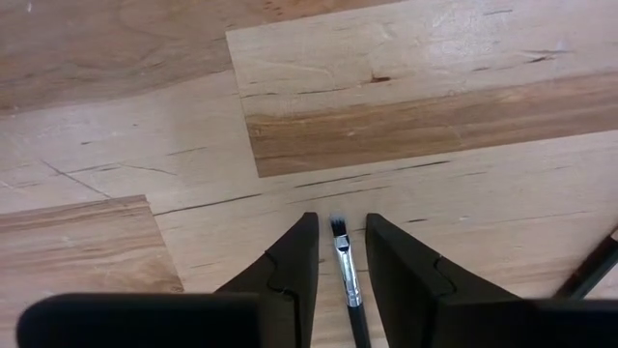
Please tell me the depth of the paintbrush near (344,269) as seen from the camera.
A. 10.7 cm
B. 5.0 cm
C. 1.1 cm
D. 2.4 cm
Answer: A.
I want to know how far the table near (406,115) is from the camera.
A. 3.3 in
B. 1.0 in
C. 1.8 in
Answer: A.
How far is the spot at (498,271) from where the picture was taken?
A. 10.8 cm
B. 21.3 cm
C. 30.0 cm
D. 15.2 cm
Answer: A.
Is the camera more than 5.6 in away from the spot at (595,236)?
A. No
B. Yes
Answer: A.
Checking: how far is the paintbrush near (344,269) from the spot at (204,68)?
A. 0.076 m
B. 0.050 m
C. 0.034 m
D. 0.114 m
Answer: A.
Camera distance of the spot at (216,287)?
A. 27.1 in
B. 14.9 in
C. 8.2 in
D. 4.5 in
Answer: D.
